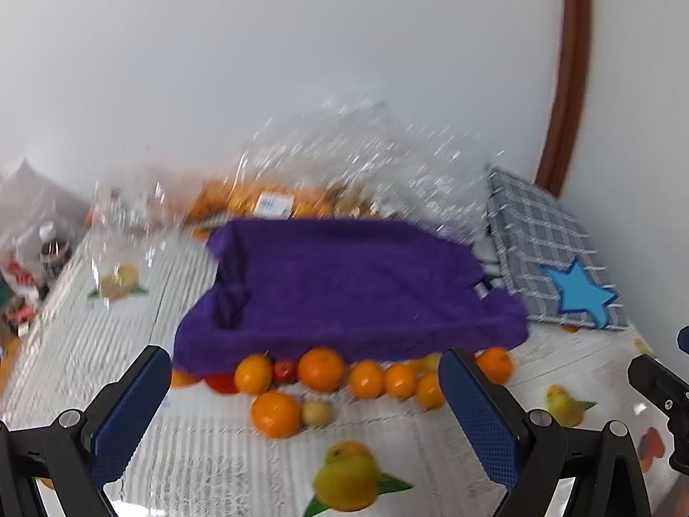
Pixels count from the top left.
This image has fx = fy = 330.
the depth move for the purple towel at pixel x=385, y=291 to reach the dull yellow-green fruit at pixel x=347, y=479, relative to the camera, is closer
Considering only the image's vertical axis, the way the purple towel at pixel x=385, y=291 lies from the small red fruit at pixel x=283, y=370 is up.
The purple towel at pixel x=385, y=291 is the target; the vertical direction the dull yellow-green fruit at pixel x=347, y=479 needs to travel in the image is up.
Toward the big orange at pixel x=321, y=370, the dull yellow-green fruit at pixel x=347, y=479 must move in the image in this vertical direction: up.
